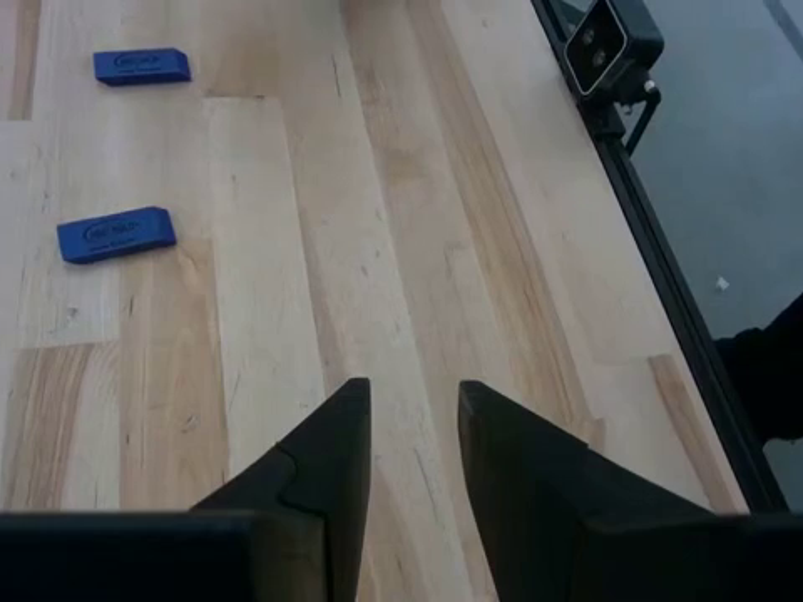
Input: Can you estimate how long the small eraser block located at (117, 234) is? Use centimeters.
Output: 4.8 cm
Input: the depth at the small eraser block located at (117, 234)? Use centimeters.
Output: 24.9 cm
